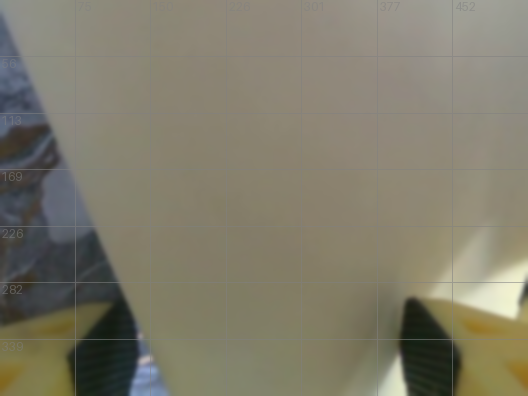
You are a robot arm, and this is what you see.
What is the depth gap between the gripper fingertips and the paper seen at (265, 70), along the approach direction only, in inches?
around 0.3in
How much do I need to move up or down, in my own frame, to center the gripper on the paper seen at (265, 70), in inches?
up by 1.7in
